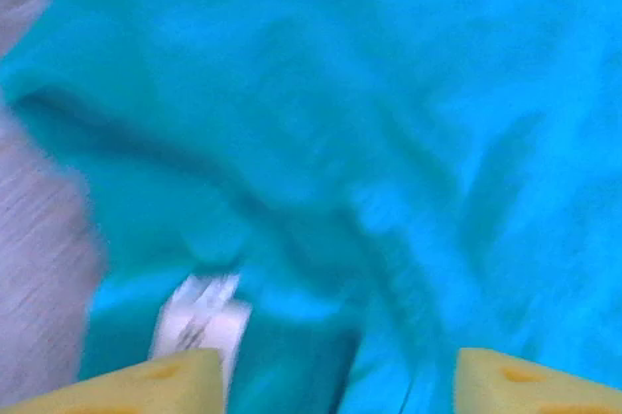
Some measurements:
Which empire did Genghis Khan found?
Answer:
The Mongol Empire
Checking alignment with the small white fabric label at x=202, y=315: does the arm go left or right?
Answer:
left
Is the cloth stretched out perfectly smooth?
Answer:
No, it's creased and folded.
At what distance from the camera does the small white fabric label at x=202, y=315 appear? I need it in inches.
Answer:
4.0 in
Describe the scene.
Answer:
A rumpled piece of bright blue and teal fabric fills most of the view, with a small whitish tag near the bottom. A greyish surface shows along the left side. Two yellowish gripper fingers reach in from the bottom corners, and the picture is somewhat blurry.
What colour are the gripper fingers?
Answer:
Pale yellow
